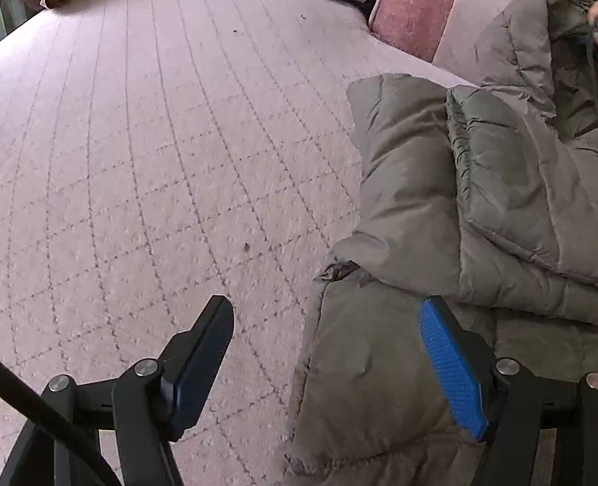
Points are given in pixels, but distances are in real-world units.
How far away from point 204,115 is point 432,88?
182 mm

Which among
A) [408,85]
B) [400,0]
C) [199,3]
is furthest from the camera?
[400,0]

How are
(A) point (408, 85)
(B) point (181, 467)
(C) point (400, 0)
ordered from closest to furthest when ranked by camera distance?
(B) point (181, 467) → (A) point (408, 85) → (C) point (400, 0)

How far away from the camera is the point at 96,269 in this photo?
167mm

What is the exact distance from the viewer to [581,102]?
1.005 feet

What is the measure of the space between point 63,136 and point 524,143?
35.4cm

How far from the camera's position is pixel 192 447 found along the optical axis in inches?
5.25

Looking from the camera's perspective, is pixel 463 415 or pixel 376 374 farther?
pixel 376 374

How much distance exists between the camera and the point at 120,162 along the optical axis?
0.678 feet

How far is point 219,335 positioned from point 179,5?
0.431m

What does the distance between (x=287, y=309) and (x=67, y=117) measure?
0.246 meters

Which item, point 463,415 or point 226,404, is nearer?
point 463,415

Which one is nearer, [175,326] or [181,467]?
[181,467]

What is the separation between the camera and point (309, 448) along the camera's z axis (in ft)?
0.360

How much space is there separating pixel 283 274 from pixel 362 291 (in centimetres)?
5.0

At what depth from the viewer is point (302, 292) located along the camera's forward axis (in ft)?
0.621

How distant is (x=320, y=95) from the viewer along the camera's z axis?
0.940 ft

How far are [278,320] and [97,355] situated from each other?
105 mm

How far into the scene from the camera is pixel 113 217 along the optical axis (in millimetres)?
185

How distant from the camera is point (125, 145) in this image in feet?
0.703

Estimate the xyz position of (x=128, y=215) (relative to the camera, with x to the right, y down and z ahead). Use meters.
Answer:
(-0.110, -0.015, 0.188)

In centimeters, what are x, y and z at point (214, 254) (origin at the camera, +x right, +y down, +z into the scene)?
(-5.0, 0.7, 18.8)

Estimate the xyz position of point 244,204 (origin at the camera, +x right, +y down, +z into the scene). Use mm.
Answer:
(-36, -25, 210)
